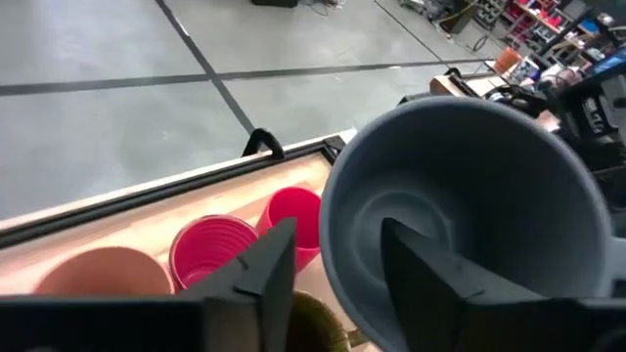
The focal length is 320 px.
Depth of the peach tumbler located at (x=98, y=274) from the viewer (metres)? 0.243 m.
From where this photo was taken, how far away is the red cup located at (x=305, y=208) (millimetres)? 411 mm.
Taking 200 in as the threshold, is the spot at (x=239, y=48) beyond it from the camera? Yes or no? No.
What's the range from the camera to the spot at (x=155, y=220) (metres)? 0.541 m.
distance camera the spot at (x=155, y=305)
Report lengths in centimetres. 3.4 cm.
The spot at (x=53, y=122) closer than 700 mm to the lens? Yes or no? No.
